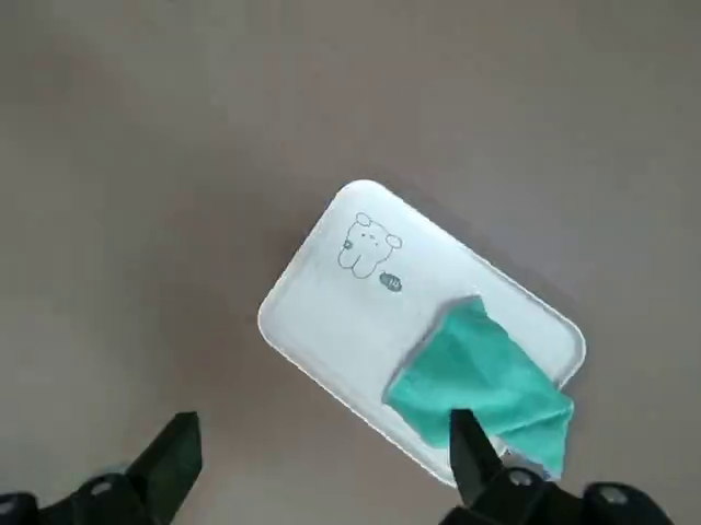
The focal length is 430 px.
**What's the distance between the gripper's fingertips and the green cloth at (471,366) (centimetres)? Leave out the unit.**
29.3

